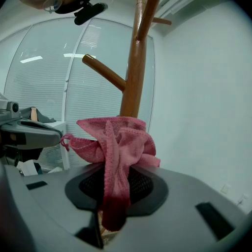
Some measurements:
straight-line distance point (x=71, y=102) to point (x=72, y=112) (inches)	3.6
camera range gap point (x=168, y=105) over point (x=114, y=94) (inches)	6.9
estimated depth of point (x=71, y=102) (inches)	21.6
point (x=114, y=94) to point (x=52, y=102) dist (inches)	24.2
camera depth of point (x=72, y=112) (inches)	22.4
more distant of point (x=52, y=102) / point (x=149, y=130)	point (x=149, y=130)
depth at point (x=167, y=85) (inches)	35.3
